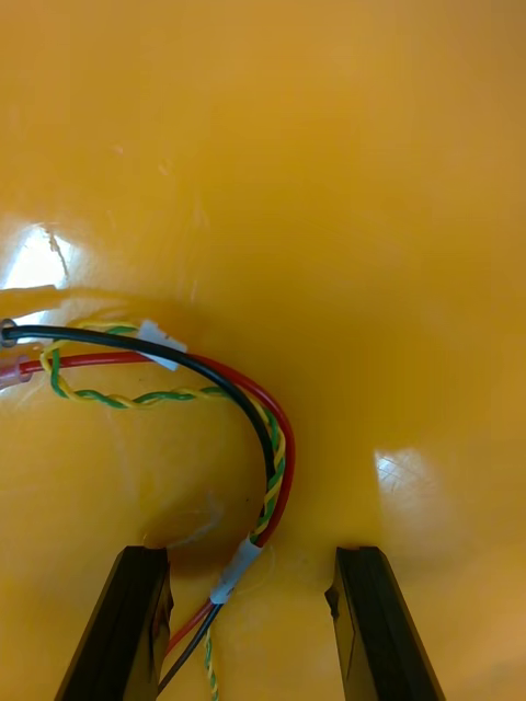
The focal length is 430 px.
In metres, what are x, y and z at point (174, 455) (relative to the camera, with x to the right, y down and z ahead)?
(-0.016, 0.021, 0.087)

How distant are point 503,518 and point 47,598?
0.367ft

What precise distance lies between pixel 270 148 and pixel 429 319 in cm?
3.7

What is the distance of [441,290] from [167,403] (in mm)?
51

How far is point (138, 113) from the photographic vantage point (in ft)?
0.19

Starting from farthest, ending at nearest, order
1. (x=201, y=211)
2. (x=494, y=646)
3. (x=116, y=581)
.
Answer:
(x=494, y=646), (x=116, y=581), (x=201, y=211)

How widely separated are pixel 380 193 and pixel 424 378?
33 millimetres

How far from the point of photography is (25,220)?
6.6cm

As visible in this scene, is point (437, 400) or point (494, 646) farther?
point (494, 646)

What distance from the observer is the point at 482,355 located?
74mm

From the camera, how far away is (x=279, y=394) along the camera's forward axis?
0.08 m

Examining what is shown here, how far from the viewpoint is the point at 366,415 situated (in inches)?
3.17

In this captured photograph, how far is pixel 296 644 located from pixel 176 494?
0.06m

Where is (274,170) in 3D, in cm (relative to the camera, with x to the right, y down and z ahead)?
(0.3, -2.6, 6.1)

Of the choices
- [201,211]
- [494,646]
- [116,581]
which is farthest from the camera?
[494,646]

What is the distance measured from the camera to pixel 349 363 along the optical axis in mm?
76

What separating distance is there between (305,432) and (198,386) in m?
0.02

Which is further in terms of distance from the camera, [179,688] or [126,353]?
[179,688]

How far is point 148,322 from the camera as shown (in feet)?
0.24

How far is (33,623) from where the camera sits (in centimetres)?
11.6

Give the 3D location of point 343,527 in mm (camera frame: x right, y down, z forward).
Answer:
(20, 39, 95)

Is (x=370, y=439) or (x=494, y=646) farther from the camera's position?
(x=494, y=646)

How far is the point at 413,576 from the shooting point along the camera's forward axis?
0.10m
